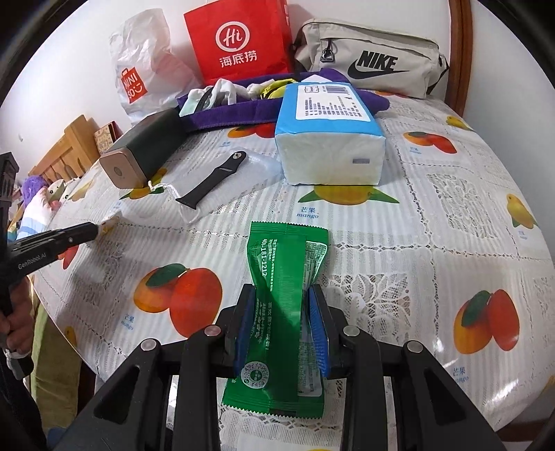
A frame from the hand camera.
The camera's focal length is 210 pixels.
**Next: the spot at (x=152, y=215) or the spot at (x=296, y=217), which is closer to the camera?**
Should be the spot at (x=296, y=217).

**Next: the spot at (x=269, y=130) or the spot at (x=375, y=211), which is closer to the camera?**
Should be the spot at (x=375, y=211).

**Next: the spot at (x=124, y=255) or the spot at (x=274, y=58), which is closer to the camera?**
Should be the spot at (x=124, y=255).

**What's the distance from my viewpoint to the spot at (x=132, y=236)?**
It's about 7.3 in away.

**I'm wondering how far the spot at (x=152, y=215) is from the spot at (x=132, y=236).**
approx 1.3 in

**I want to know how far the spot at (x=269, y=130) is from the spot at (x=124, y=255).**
I'd say 9.3 in.

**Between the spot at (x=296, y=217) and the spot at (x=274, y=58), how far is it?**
Just about 17.2 in.

